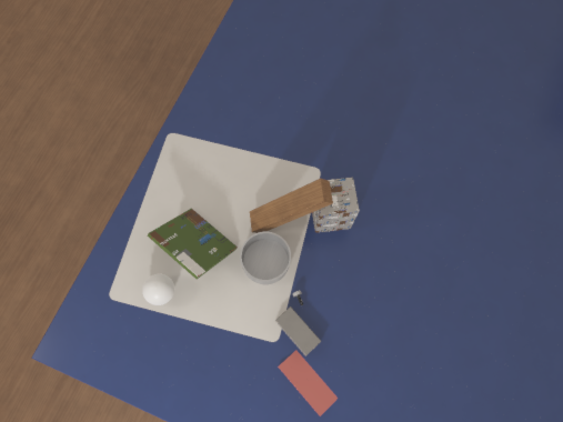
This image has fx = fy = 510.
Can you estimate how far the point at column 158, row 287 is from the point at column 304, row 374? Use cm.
36
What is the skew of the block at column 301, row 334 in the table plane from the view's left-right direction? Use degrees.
48
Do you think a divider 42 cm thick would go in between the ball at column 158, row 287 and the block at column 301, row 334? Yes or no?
no
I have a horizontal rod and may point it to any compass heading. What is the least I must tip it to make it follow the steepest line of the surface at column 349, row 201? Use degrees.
0
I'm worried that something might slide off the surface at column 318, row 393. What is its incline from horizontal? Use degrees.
10
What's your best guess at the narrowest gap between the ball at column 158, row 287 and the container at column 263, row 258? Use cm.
15
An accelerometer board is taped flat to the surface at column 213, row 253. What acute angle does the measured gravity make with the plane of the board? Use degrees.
53
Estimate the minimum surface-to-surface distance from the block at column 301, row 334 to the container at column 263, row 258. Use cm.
6
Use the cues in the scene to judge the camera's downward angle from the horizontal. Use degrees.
71
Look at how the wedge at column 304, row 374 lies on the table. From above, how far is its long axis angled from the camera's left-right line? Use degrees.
49
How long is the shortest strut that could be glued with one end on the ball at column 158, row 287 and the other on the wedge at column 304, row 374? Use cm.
27
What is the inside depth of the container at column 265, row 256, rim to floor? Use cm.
4
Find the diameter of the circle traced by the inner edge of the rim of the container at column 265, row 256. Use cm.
10
